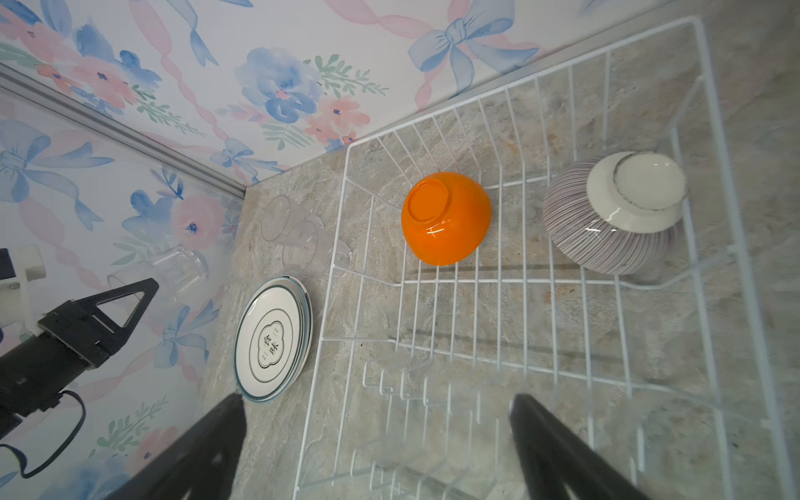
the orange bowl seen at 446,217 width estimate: 4.0 in
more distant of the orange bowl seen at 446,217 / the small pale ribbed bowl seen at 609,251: The orange bowl
